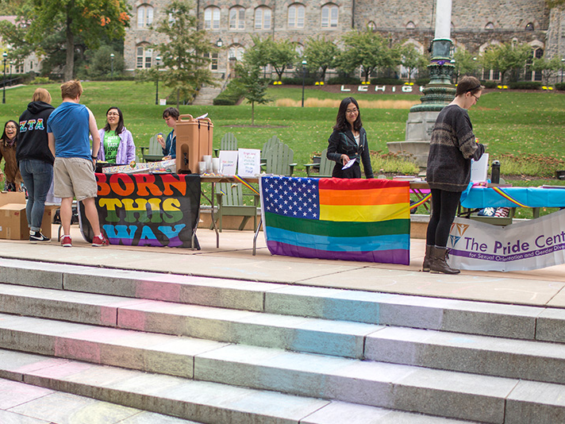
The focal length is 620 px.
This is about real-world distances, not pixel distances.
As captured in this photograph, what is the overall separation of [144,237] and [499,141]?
14.4 metres

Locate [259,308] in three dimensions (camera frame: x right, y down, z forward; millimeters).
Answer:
(-170, 727, 4678)

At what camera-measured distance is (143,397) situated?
386 cm

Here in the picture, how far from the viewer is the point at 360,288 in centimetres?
479

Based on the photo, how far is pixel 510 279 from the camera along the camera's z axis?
17.8ft

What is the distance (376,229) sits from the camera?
6.06m

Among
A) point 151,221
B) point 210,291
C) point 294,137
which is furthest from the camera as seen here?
point 294,137

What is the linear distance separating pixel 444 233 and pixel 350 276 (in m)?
0.99

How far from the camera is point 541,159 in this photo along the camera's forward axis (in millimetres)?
14315

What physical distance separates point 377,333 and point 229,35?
200ft

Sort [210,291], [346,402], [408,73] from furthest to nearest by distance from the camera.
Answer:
1. [408,73]
2. [210,291]
3. [346,402]

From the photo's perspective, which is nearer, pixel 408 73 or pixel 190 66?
pixel 190 66

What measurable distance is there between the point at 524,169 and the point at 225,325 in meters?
11.2

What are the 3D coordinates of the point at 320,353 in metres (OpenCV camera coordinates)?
(0.25, 0.94, 4.13)

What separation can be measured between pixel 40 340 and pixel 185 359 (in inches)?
51.0

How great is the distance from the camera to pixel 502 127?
22617 millimetres

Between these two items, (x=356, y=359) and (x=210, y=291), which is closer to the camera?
(x=356, y=359)

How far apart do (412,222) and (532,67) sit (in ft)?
158

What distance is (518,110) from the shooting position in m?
33.9

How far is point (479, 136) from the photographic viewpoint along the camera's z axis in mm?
20200

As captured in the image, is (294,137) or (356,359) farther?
(294,137)

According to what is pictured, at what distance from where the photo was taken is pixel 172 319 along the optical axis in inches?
181

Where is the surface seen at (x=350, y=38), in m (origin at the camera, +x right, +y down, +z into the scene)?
(5.73, -14.63, 52.31)
